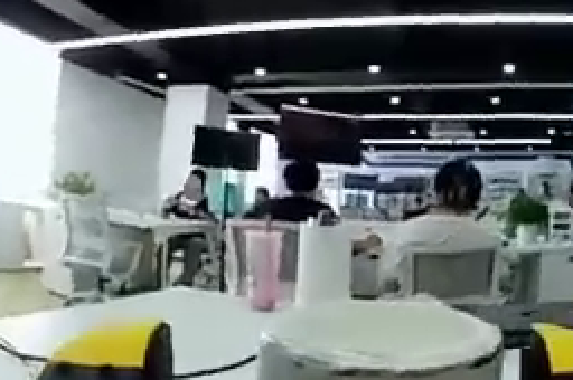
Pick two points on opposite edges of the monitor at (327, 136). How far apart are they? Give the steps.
True span ≈ 57.8 cm
Edges: (277, 131), (360, 140)
Span in the image = √((360 - 277)² + (140 - 131)²) = 83 px
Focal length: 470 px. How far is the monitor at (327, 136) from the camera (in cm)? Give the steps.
Distance from the camera = focal length · true span / span in the image = 470 · 57.8 / 83 = 327.3 cm
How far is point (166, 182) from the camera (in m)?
5.197
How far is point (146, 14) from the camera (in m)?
4.521
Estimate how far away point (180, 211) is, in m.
3.939
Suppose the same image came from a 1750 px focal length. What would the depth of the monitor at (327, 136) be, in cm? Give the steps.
Distance from the camera = focal length · true span / span in the image = 1750 · 57.8 / 83 = 1218.7 cm
